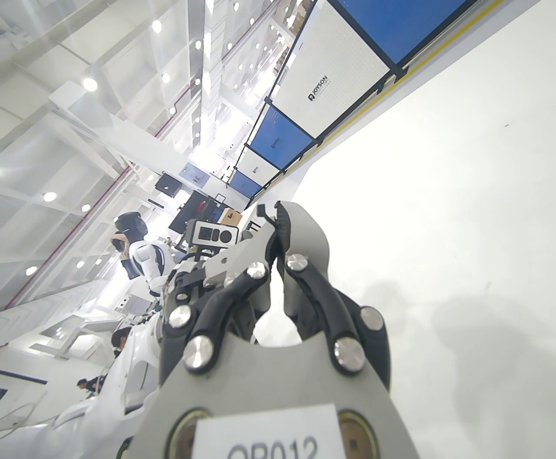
From the camera's point of view, which is nearer: the point at (62, 284) or the point at (95, 50)?
(A) the point at (95, 50) (B) the point at (62, 284)
=> A
does the point at (270, 44) exceed 2.7 m in distance from the camera
(A) Yes (B) No
=> A
Between the point at (303, 231) and the point at (169, 69), which is nearer the lens?
(A) the point at (169, 69) (B) the point at (303, 231)
=> B
What's the length of the vector from the point at (62, 284) to the point at (95, 50)?
(A) 6.00 m (B) 2.96 m
=> A
Checking: how far is the point at (93, 52) from the point at (303, 231)?
(A) 9.46 m (B) 4.41 m (C) 6.46 m
=> C
